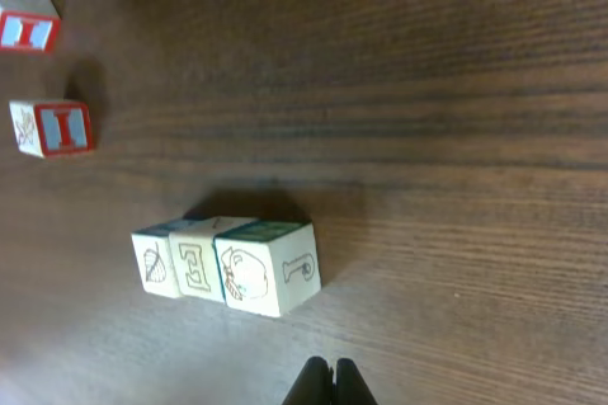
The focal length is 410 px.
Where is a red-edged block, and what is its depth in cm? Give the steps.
Location: (51, 121)
Edges: (52, 100), (52, 156)
Size in pixels = 156 - 100 = 56 px
Real size ≈ 3.2 cm
Distance from the camera = focal length * real size / size in pixels = 410 * 3.2 / 56 = 23.4 cm
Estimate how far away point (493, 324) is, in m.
0.143
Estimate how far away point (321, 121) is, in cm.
16.2
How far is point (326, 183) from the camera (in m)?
0.168
